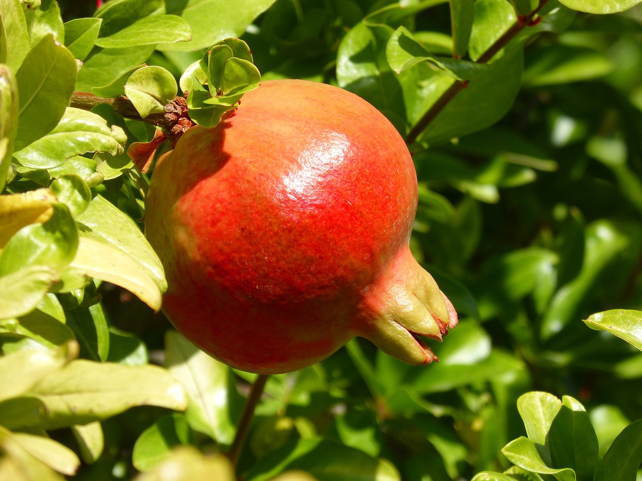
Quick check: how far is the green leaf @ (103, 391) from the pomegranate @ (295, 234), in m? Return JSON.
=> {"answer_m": 0.067}
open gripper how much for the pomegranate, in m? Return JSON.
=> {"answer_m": 0.084}
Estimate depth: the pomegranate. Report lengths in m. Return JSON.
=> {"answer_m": 0.278}
